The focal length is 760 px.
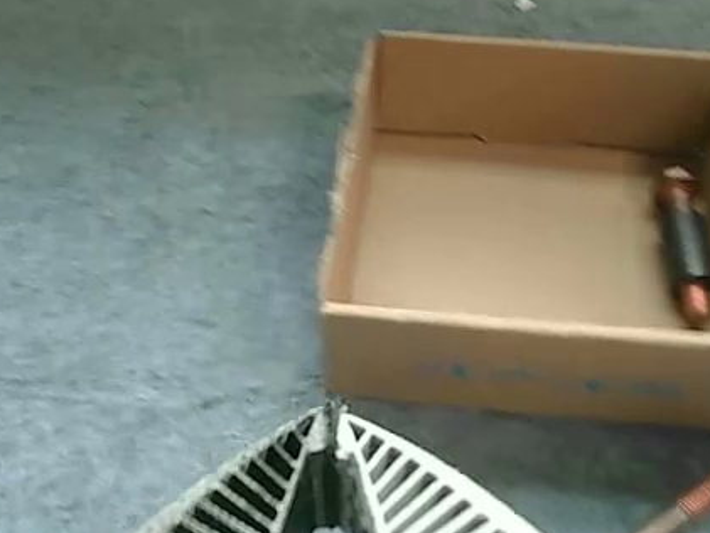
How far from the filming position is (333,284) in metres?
0.252

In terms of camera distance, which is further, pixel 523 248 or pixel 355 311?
pixel 523 248

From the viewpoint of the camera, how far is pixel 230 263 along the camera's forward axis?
0.314m

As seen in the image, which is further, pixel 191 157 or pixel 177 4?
pixel 177 4

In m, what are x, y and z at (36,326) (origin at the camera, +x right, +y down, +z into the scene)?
(-0.122, 0.023, 0.295)

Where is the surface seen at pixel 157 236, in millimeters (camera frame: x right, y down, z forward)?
(-83, -12, 325)

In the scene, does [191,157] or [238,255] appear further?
[191,157]

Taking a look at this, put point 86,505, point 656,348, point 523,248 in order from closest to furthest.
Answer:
point 656,348 → point 86,505 → point 523,248

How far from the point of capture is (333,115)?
1.234 ft

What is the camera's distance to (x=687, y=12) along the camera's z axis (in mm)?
431

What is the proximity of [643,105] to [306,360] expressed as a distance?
184 mm

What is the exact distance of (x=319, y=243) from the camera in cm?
32.1

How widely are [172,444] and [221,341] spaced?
4.5 cm

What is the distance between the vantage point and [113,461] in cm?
25.6

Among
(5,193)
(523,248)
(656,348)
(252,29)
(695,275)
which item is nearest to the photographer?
(656,348)

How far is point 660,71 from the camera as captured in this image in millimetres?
319

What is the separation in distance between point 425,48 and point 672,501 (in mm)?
202

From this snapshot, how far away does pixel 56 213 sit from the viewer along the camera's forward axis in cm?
33.5

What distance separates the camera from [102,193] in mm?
343

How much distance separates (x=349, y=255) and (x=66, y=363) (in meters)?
0.112

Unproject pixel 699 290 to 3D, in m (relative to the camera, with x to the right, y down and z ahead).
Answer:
(0.129, 0.009, 0.281)

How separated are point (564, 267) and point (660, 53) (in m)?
0.096

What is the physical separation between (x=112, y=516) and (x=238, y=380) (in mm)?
62
